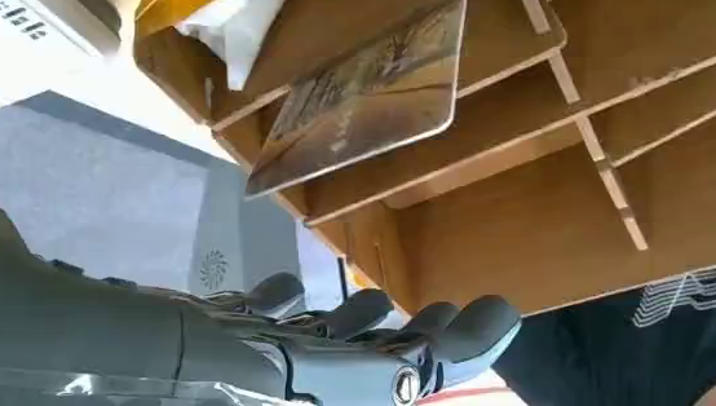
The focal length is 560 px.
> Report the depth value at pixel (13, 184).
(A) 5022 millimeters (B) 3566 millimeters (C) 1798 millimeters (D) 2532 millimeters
C
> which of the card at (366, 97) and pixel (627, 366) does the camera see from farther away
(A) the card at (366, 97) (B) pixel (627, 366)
B
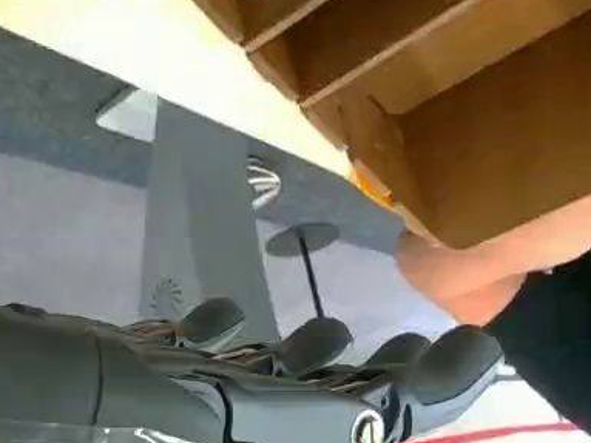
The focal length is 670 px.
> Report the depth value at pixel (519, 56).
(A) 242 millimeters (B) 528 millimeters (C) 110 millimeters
A
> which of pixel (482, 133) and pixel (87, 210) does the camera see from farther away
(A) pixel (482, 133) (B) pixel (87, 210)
B
